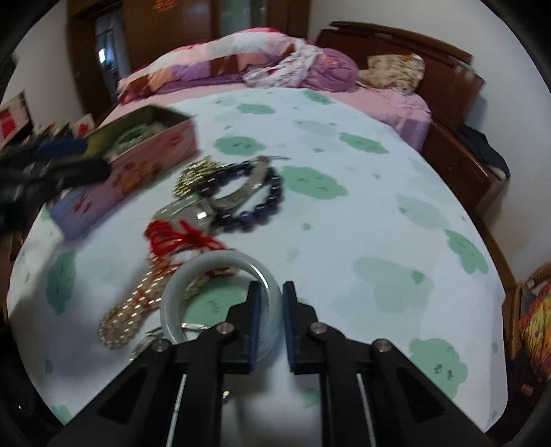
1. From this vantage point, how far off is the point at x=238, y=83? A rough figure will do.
92 cm
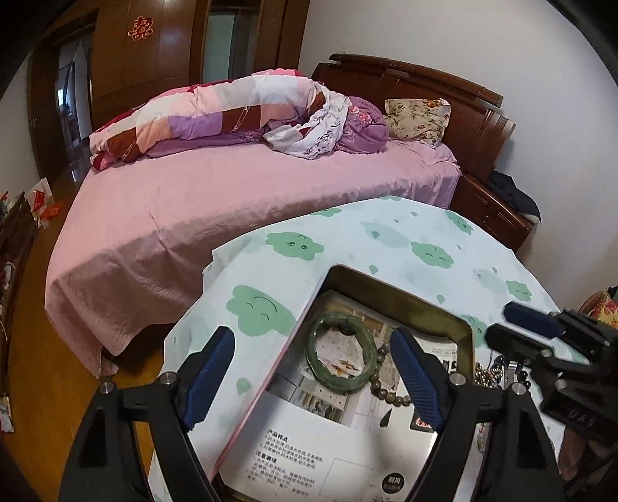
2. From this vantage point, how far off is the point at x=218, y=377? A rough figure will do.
9 cm
